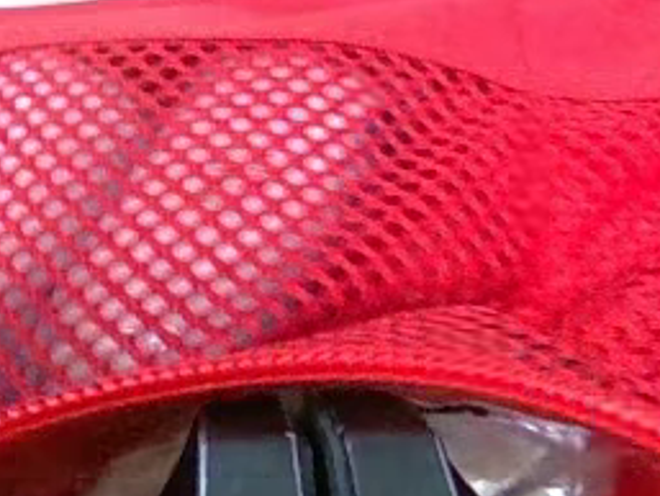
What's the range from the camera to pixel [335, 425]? about 7.7 cm
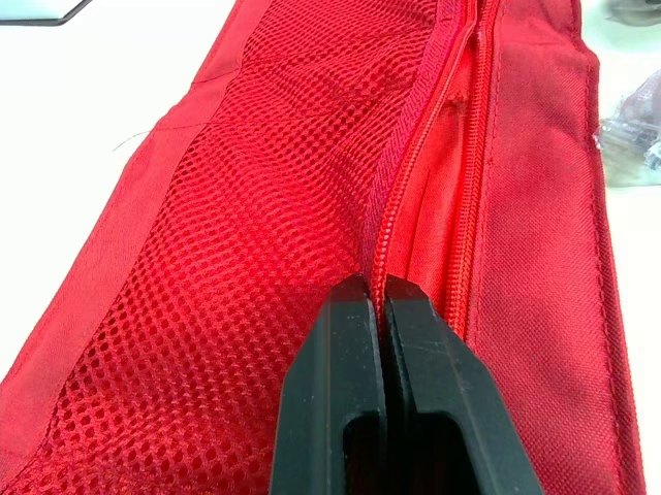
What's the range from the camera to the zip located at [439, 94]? about 11.9 cm
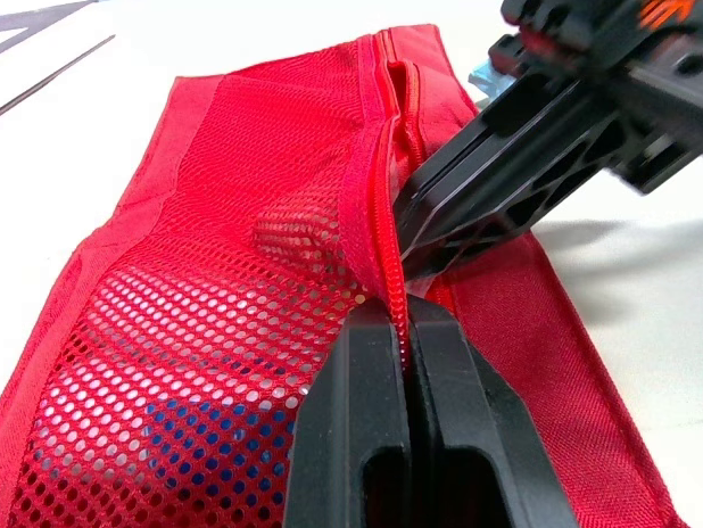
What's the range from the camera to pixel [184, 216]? about 18.1 cm
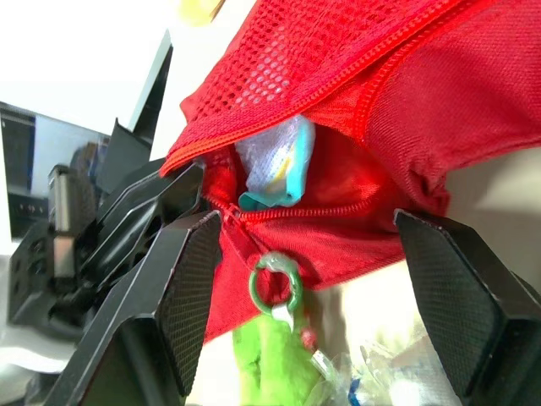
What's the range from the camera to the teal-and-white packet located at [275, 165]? about 13.1 cm
